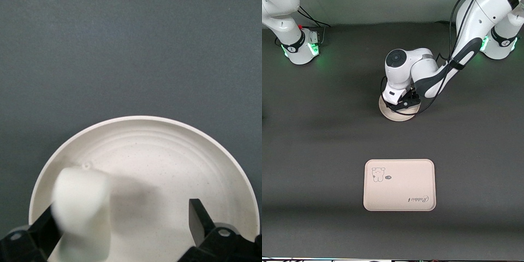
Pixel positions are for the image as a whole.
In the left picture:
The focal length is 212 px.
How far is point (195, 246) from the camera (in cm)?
8.9
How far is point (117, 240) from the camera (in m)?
0.214
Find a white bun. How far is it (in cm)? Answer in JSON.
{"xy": [82, 209], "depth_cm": 13.6}
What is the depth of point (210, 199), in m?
0.200
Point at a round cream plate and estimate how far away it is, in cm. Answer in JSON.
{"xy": [183, 158], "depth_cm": 19.8}
